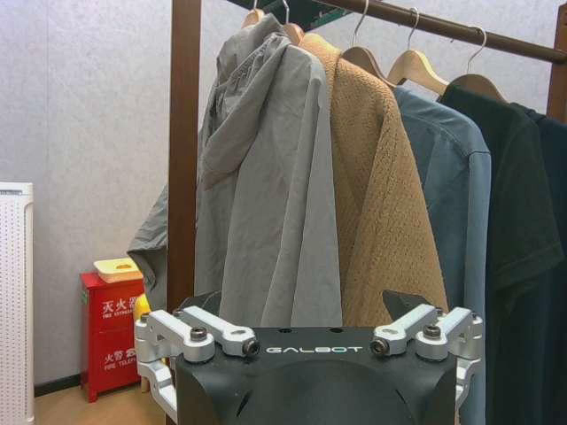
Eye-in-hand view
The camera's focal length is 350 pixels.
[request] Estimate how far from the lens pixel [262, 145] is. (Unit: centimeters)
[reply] 42.6 centimeters
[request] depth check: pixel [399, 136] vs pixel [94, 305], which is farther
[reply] Pixel [94, 305]
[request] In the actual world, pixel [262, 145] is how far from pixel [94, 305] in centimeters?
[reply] 158.1 centimeters
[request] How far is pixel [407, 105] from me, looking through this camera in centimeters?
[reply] 52.4 centimeters
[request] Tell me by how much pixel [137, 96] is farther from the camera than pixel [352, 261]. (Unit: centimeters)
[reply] 148.8 centimeters
